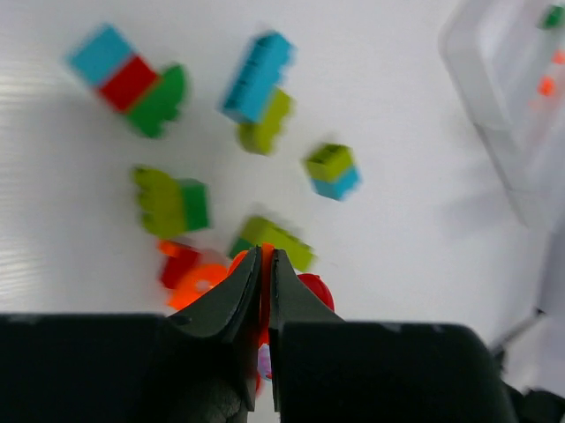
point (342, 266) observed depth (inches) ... 14.9
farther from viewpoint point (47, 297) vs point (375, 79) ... point (375, 79)
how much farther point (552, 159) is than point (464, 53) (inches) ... 8.4
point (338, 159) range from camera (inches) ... 11.7
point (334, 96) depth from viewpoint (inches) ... 12.5
